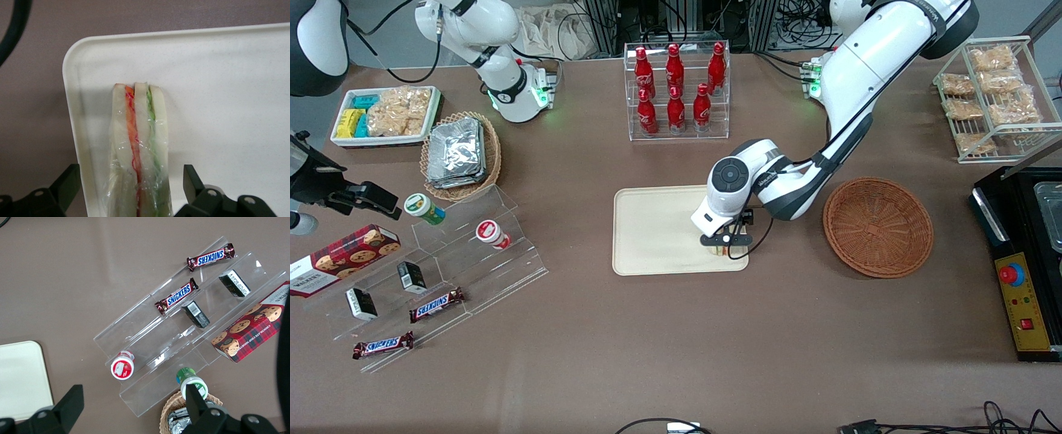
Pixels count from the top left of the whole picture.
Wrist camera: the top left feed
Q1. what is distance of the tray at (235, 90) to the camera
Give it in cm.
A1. 18.0 centimeters

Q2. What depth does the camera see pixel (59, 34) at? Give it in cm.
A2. 17.5 centimeters

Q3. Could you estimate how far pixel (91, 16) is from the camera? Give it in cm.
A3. 17.0 centimeters

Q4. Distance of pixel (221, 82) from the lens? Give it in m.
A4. 0.179 meters

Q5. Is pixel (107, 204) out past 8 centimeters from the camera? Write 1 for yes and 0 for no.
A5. 1

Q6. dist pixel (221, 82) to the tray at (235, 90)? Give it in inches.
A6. 0.7 inches

